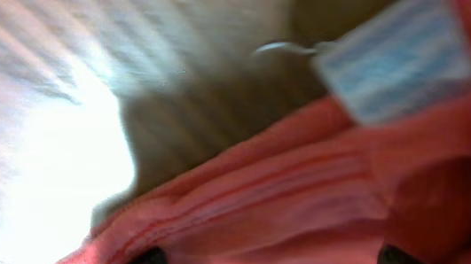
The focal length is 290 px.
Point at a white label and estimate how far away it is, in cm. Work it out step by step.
Position in the image: (395, 58)
Endpoints: (335, 94), (462, 31)
Apparent size = √((462 − 335)² + (94 − 31)²) = 142 px
Physical size ≈ 3.8 cm
Distance = focal length × physical size ÷ apparent size = 290 × 3.8 ÷ 142 = 7.8 cm
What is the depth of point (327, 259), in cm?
10.6
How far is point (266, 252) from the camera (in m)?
0.10
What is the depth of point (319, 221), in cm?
9.8
